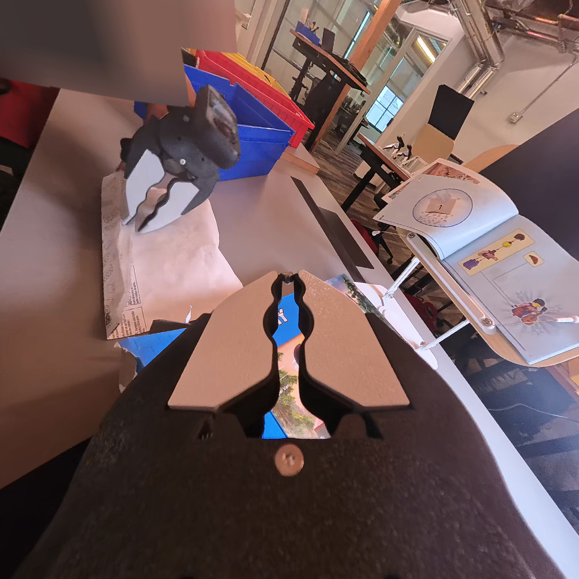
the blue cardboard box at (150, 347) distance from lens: 146 mm.
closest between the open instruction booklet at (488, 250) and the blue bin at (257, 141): The open instruction booklet.
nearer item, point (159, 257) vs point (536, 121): Point (159, 257).
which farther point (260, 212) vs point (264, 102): Point (264, 102).
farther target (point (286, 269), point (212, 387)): Point (286, 269).
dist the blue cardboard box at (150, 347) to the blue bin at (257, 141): 530 mm.
